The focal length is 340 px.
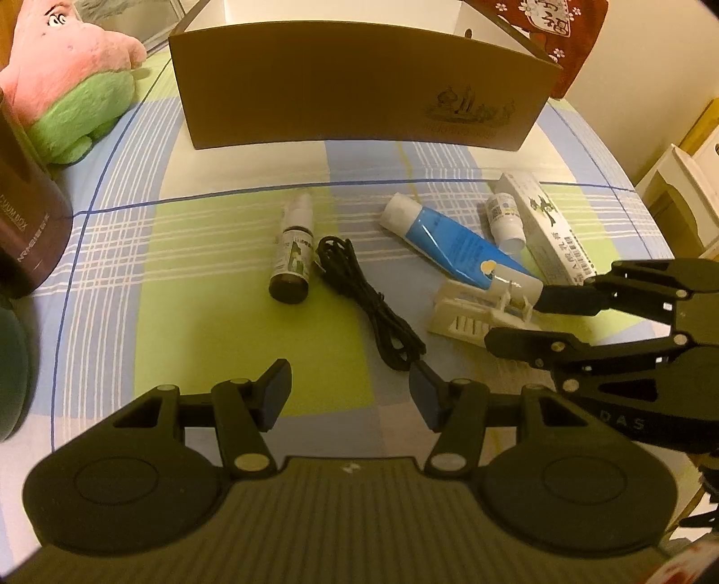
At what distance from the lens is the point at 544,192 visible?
0.26 m

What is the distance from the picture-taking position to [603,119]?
29.64 inches

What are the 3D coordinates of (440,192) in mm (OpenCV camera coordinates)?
(77, -80, 276)

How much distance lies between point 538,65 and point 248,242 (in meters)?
0.29

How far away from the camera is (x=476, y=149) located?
31.3cm

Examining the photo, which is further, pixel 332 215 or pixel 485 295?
pixel 332 215

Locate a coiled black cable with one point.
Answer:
[369,297]

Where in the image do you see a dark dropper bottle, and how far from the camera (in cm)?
(295, 261), 20.0 cm

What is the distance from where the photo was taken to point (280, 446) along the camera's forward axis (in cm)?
16.8

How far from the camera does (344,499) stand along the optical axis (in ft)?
0.17

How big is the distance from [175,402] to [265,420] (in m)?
0.03

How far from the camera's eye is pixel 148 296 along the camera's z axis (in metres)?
0.20

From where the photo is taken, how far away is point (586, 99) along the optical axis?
27.06 inches

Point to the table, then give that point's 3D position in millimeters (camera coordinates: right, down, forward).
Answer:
(216, 252), at (-95, -23, 224)

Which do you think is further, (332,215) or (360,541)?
(332,215)

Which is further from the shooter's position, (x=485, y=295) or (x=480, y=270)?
(x=480, y=270)

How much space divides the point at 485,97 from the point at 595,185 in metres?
0.20

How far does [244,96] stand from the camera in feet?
0.75

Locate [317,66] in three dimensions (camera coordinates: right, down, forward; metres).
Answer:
(-0.025, -0.167, 0.216)

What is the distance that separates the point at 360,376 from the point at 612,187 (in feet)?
1.37
